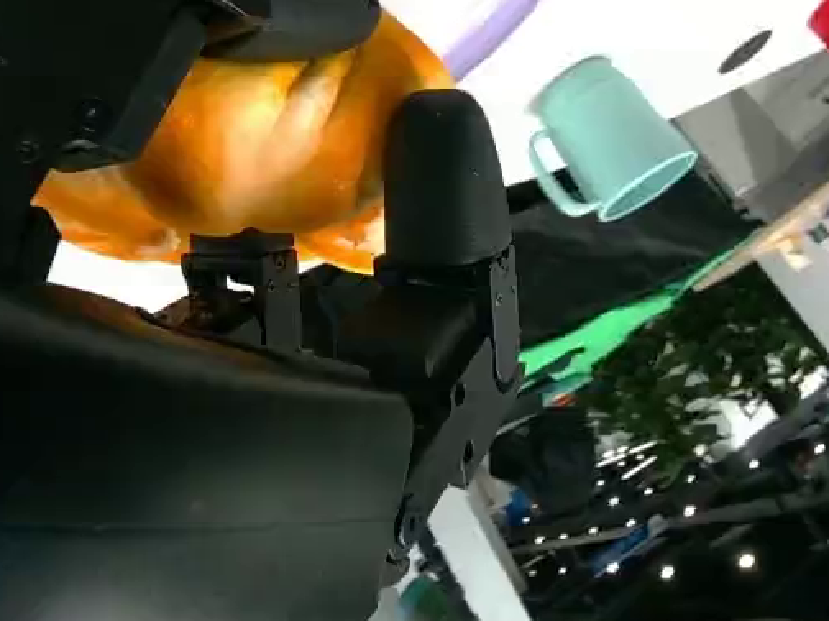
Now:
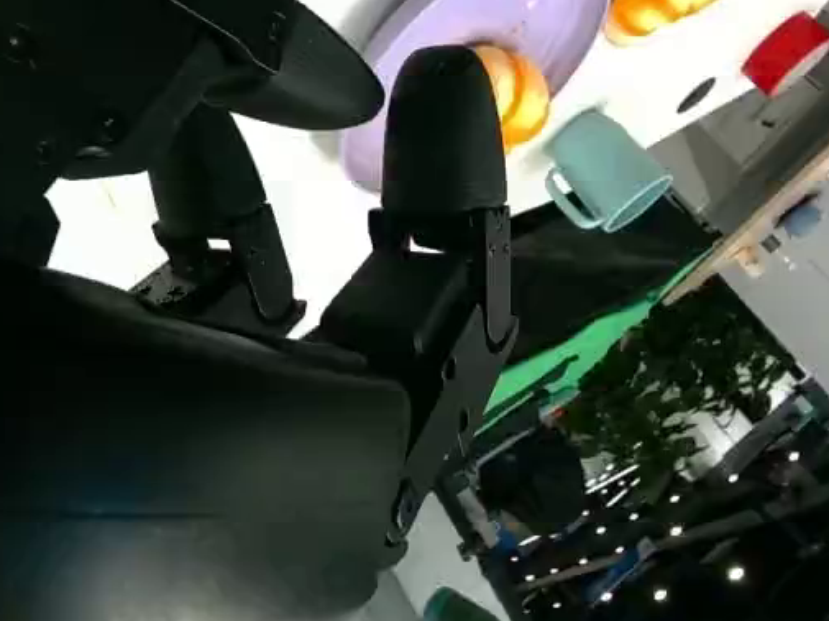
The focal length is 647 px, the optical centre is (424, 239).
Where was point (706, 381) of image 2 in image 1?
[735, 369]
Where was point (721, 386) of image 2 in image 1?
[750, 375]
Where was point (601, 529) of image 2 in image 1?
[614, 501]
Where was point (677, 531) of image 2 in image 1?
[690, 512]
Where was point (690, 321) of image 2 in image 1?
[723, 306]
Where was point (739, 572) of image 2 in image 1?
[750, 560]
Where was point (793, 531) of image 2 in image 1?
[811, 524]
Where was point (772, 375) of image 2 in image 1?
[805, 368]
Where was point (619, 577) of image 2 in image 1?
[628, 549]
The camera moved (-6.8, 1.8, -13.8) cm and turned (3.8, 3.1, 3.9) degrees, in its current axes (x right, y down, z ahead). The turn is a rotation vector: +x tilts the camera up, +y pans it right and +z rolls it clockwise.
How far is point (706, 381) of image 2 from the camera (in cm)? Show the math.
In image 1: (735, 369)
Lens distortion: small
Corrected for the turn = (735, 369) rotated by (-3.8, -3.1, -3.9) degrees = (706, 390)
Parallax in y = 390 − 381 = 9 px, too small to triangulate
Estimated depth ≈ 397.5 cm
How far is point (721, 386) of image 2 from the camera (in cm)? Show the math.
In image 1: (750, 375)
Lens distortion: small
Corrected for the turn = (750, 375) rotated by (-3.8, -3.1, -3.9) degrees = (721, 395)
Parallax in y = 395 − 386 = 9 px, too small to triangulate
Estimated depth ≈ 395.2 cm
